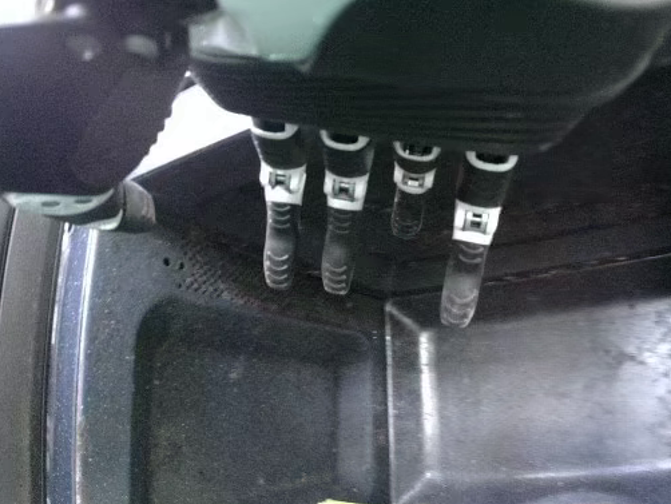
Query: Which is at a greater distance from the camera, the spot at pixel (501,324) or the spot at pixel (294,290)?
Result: the spot at pixel (501,324)
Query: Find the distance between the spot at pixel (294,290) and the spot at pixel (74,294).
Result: 15.0 centimeters
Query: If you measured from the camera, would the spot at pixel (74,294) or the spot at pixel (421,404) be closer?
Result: the spot at pixel (74,294)
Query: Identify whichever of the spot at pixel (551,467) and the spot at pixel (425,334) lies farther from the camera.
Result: the spot at pixel (425,334)
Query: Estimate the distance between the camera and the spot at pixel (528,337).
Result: 36.2 centimeters
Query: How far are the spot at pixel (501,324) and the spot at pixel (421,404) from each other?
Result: 9.4 centimeters
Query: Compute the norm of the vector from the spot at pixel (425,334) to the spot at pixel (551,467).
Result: 15.0 centimeters
